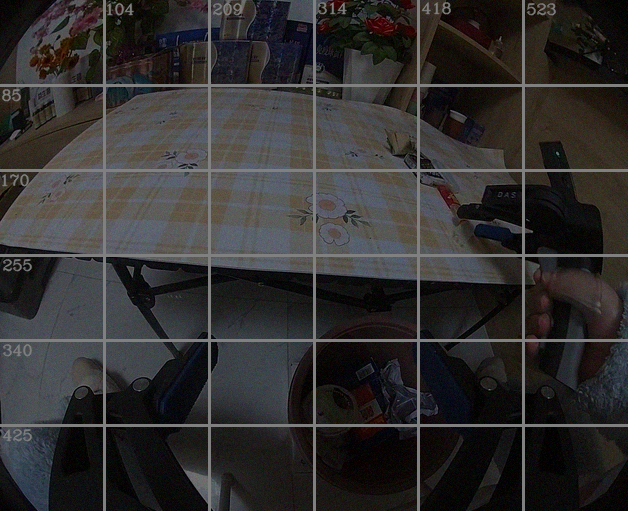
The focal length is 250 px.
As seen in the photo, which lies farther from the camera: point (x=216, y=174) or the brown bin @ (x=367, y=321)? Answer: The brown bin @ (x=367, y=321).
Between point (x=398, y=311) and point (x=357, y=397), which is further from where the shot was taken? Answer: Point (x=398, y=311).
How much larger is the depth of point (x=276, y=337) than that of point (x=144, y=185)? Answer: 17.1 in.
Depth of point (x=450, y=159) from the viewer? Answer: 18.3 in.
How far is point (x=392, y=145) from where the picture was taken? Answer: 13.8 in.
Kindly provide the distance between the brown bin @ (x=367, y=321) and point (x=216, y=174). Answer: 11.0 in.
